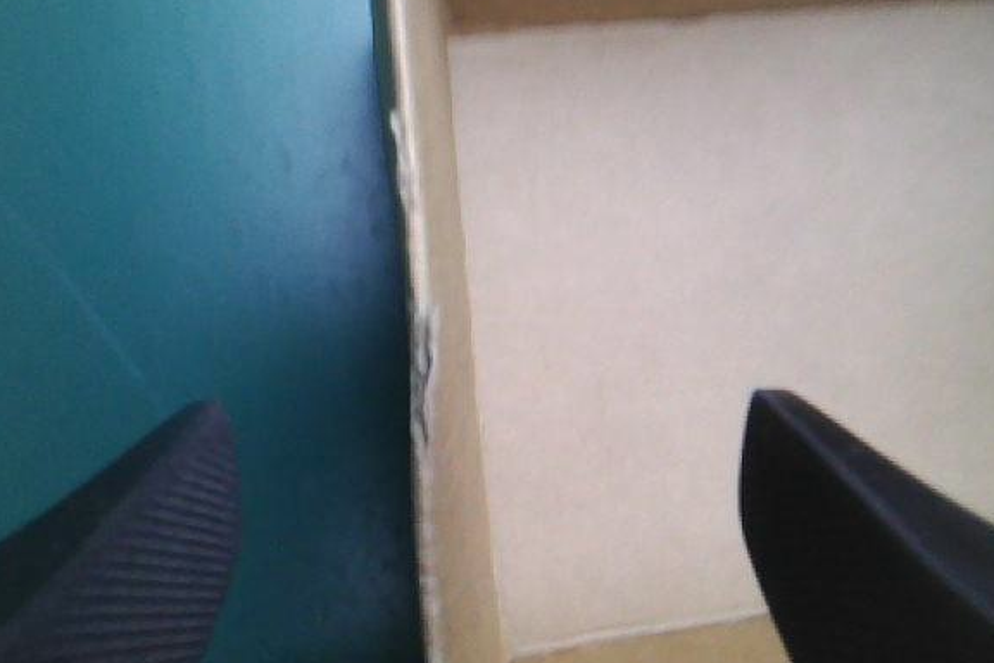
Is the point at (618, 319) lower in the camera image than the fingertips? No
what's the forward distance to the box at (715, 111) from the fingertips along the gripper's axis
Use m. Approximately 0.167 m
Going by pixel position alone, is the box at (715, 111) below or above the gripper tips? Above
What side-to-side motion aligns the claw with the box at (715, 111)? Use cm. Right: 7.4 cm
